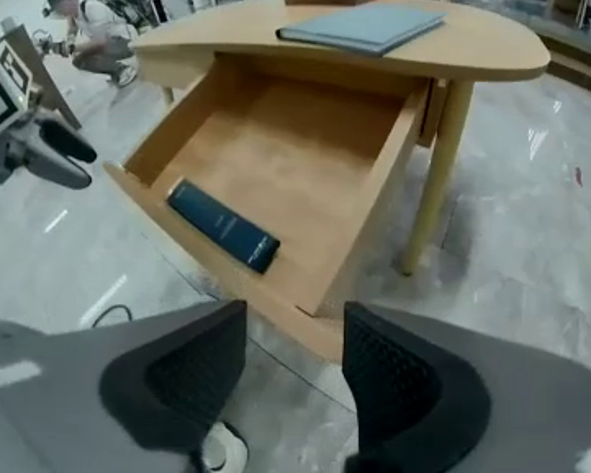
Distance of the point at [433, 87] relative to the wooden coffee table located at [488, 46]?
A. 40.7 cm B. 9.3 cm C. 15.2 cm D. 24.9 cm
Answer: B
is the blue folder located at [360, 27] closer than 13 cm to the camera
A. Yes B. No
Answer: B
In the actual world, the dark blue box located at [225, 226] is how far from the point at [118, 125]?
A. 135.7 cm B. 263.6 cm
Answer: A
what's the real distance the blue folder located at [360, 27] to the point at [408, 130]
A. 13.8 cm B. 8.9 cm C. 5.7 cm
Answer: A
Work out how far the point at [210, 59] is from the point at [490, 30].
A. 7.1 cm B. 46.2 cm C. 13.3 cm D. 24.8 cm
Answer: B
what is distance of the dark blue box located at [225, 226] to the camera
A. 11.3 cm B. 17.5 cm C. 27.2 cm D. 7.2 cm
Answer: C
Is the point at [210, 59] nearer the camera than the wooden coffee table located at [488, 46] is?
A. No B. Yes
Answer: A
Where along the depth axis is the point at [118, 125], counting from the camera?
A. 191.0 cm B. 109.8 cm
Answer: B
